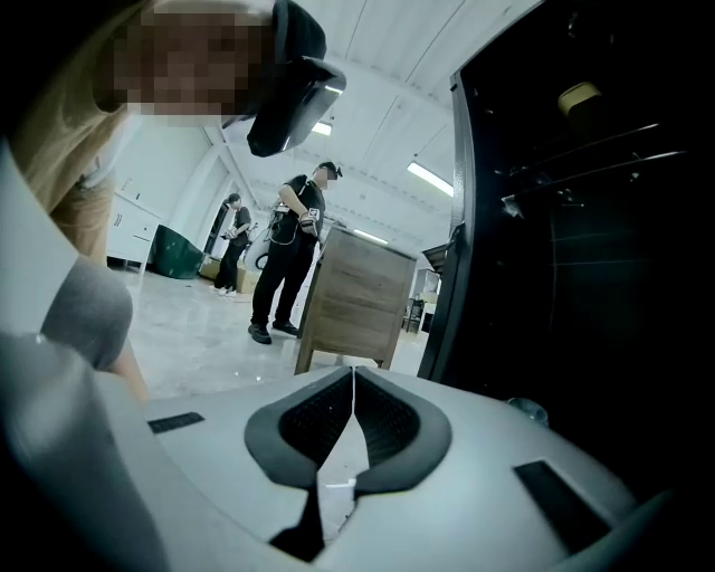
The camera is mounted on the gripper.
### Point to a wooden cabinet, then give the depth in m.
359,296, 0.713 metres

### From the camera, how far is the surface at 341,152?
Depth: 2.464 metres.

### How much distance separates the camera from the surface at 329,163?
It's about 1.302 metres away.

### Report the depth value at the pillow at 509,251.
I don't see a pillow.

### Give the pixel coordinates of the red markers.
I don't see any red markers in this image.

